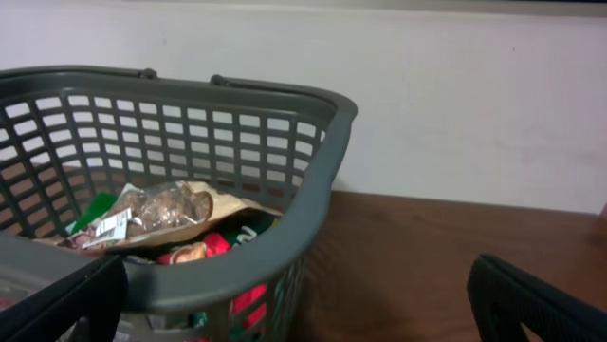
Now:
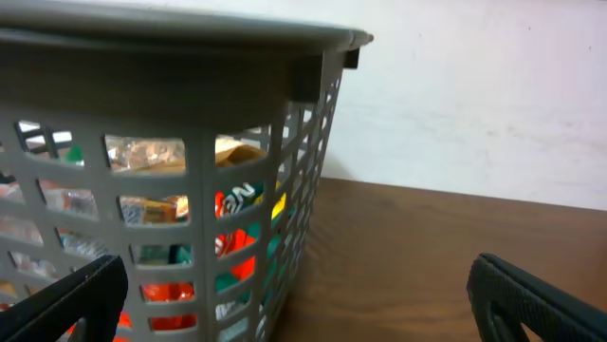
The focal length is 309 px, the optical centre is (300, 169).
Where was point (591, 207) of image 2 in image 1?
[570, 210]
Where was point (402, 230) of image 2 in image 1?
[393, 245]
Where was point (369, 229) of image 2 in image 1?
[363, 246]
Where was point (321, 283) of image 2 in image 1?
[320, 306]
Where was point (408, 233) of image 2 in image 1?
[398, 248]
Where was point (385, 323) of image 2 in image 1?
out of view
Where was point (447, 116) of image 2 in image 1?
[436, 132]
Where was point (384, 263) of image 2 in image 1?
[376, 282]
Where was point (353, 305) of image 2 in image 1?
[347, 326]
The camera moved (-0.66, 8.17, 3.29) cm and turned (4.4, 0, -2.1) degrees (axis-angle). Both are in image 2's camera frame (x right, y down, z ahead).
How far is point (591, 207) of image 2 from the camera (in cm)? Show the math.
Match in image 1: (570, 210)
Lens distortion: small
Without the rotation = (570, 210) rotated by (-4.4, 0, 2.1) degrees = (572, 245)
Parallax in y = 245 - 207 = 38 px
Pixels from centre = 245 - 169 = 76 px
Depth = (focal length * move down - pixels from centre * move ahead) / parallax = (309 * 8.17 - 76 * 3.29) / 38 = (2524.53 - 250.04) / 38 = 2274.49 / 38 = 59.9 cm
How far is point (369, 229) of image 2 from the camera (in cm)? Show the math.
Match in image 1: (363, 246)
Lens distortion: small
Without the rotation = (363, 246) rotated by (-4.4, 0, 2.1) degrees = (361, 274)
Parallax in y = 274 - 229 = 45 px
Pixels from centre = 274 - 169 = 105 px
Depth = (focal length * move down - pixels from centre * move ahead) / parallax = (309 * 8.17 - 105 * 3.29) / 45 = (2524.53 - 345.45) / 45 = 2179.08 / 45 = 48.4 cm
